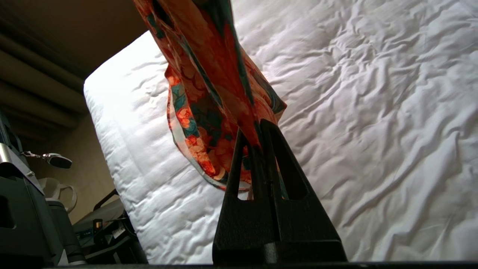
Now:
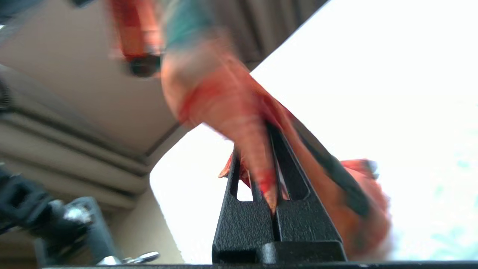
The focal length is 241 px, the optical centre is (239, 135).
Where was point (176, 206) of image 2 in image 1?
[104, 116]
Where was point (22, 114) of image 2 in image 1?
out of view
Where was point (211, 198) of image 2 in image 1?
[142, 112]
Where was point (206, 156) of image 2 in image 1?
[144, 68]
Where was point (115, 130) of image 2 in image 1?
[52, 34]
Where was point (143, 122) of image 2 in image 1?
[89, 33]
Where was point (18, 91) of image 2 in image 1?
out of view
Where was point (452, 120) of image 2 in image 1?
[394, 61]
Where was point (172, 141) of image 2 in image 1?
hidden
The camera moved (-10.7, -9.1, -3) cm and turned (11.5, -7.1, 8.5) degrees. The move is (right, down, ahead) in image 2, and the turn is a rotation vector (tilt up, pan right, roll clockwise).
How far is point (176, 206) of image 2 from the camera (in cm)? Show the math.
In image 1: (104, 116)
Lens distortion: small
Without the rotation = (104, 116) rotated by (-11.5, 7.1, -8.5) degrees = (142, 181)
Shift in x = 142 - 176 = -34 px
Pixels from centre = 142 - 239 = -97 px
Depth = (focal length × move right - pixels from centre × move ahead) / shift = (241 × (-10.7) - (-97) × (-3)) / (-34) = (-2578.7 - 291) / (-34) = -2869.7 / (-34) = 84.4 cm
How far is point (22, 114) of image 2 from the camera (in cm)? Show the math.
In image 1: out of view, so can't triangulate
Depth ≈ 104.9 cm
